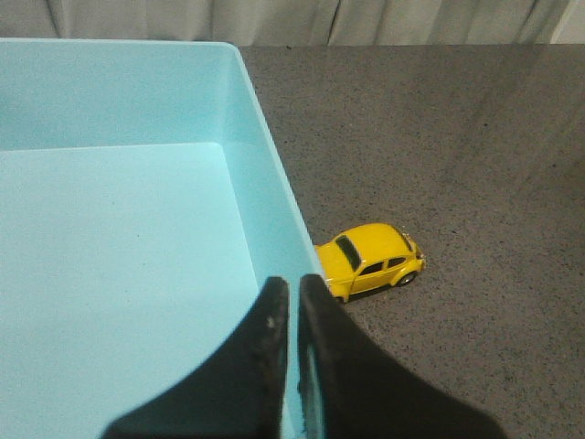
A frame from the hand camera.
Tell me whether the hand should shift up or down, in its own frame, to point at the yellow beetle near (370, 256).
down
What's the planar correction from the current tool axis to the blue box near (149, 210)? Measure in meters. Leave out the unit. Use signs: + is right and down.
(-0.113, 0.064)
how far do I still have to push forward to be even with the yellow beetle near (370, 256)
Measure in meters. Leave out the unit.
0.190
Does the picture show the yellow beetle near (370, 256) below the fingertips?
no
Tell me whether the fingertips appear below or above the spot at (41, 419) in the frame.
above
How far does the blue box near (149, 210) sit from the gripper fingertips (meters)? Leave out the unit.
0.276
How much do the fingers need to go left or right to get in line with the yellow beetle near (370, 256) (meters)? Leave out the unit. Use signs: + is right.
0.058
